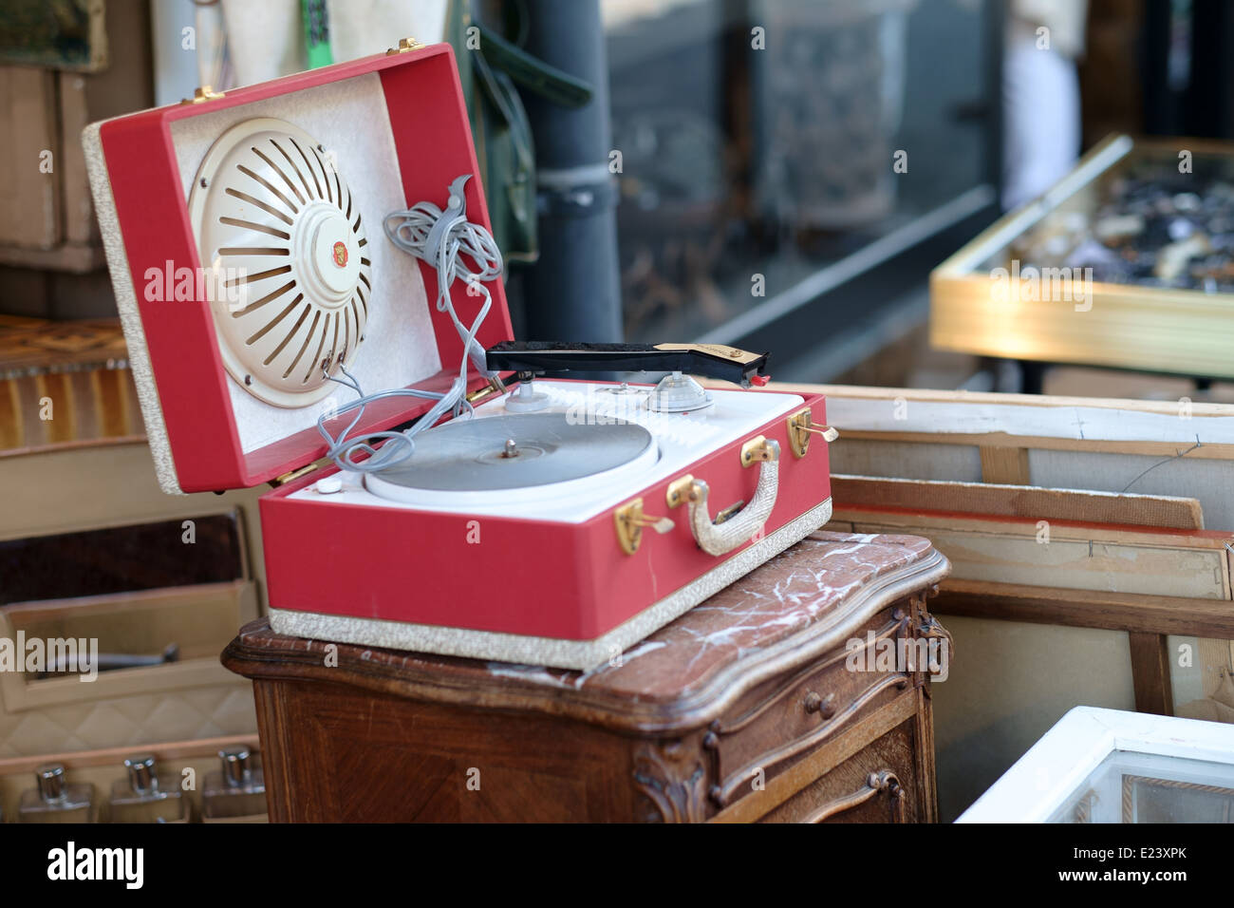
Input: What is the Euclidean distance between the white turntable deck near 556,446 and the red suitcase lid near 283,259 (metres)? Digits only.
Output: 0.234
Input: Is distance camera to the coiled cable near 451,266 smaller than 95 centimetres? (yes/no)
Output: no
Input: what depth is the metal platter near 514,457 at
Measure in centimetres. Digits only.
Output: 140.3
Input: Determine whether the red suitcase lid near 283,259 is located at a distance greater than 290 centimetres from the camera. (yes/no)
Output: no
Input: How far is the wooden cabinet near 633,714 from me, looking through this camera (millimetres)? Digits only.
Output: 1272
